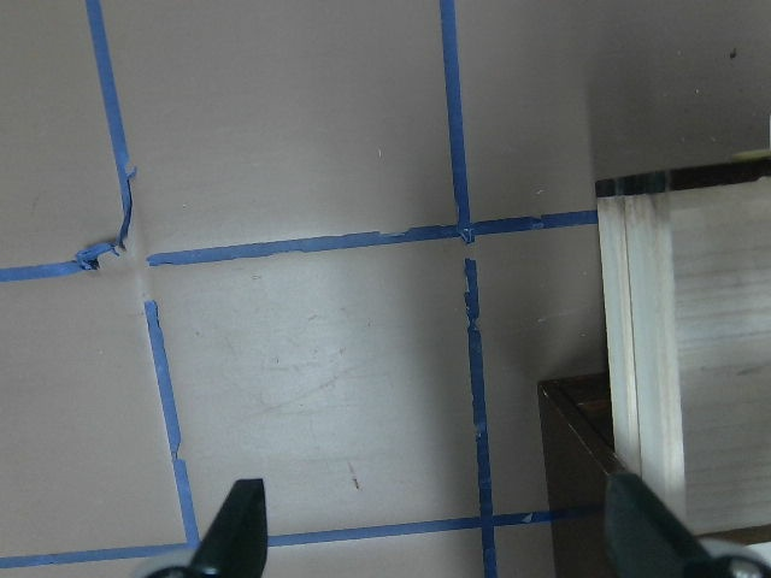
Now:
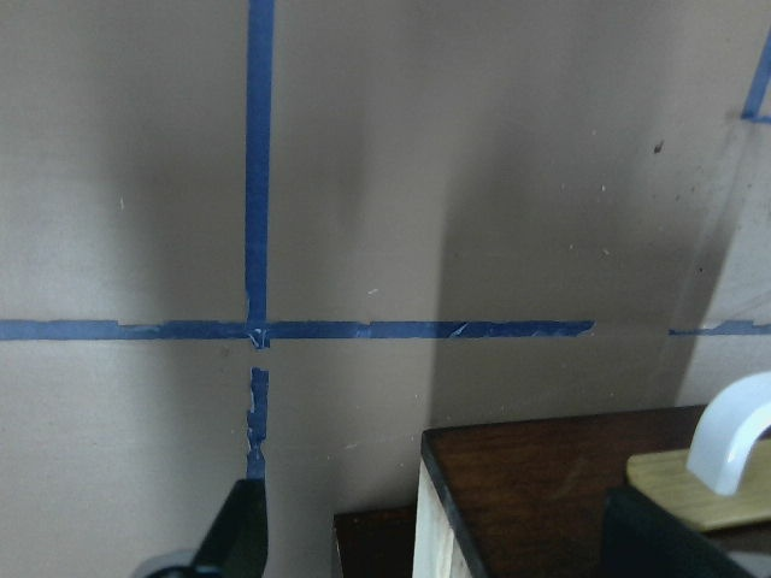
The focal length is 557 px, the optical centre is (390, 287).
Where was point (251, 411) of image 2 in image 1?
[467, 293]
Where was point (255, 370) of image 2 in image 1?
[467, 260]
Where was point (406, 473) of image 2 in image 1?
[588, 341]
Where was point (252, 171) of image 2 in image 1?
[452, 120]
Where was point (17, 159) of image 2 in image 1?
[324, 135]
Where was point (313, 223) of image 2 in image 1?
[494, 148]
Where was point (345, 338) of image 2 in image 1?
[525, 230]
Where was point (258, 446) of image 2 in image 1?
[474, 321]
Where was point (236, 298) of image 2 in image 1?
[450, 207]
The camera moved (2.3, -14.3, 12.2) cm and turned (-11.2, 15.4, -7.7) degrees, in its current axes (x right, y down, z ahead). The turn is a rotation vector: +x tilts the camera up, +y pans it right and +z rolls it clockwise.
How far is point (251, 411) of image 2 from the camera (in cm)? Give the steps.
In image 1: (467, 293)
Lens distortion: small
With the camera's turn undone = (467, 293) rotated by (11.2, -15.4, 7.7) degrees = (322, 183)
Disparity in y = 183 − 411 = -228 px
Pixels from centre = 183 − 287 = -104 px
Depth = (focal length × move down − pixels from centre × move ahead) ÷ disparity = (557 × (-14.3) − (-104) × 12.2) ÷ (-228) = (-7965.1 − (-1268.8)) ÷ (-228) = -6696.3 ÷ (-228) = 29.4 cm
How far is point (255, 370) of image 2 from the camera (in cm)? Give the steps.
In image 1: (467, 260)
Lens distortion: small
With the camera's turn undone = (467, 260) rotated by (11.2, -15.4, 7.7) degrees = (327, 149)
Disparity in y = 149 − 370 = -221 px
Pixels from centre = 149 − 287 = -138 px
Depth = (focal length × move down − pixels from centre × move ahead) ÷ disparity = (557 × (-14.3) − (-138) × 12.2) ÷ (-221) = (-7965.1 − (-1683.6)) ÷ (-221) = -6281.5 ÷ (-221) = 28.4 cm
